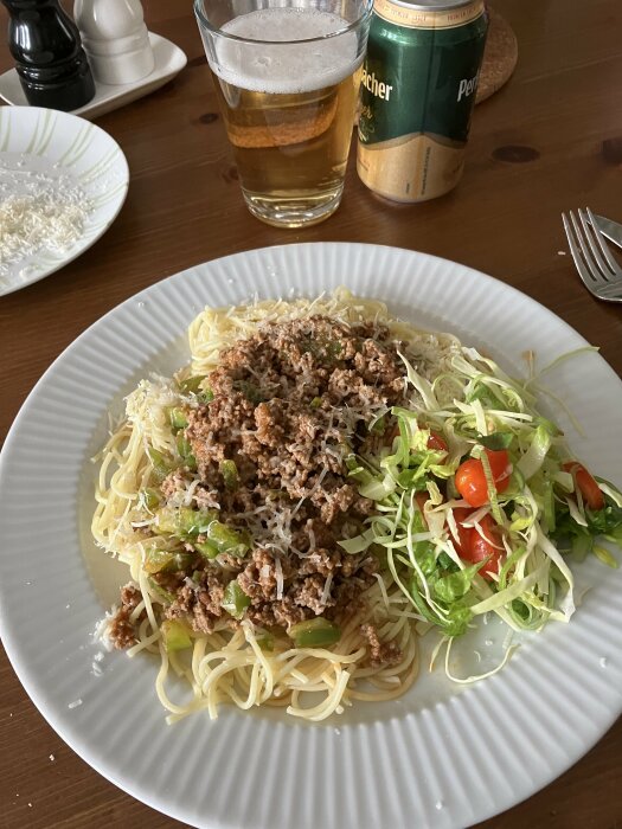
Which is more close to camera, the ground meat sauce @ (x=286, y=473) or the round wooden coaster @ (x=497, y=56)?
the ground meat sauce
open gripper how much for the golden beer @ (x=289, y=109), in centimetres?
6.6 centimetres
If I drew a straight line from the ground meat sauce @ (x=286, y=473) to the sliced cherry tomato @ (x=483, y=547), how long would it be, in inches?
3.4 inches
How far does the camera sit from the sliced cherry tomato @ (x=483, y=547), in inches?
17.4 inches
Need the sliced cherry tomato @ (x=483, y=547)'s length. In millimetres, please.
25 millimetres
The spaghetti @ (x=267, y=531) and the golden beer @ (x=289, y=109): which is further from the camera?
the golden beer
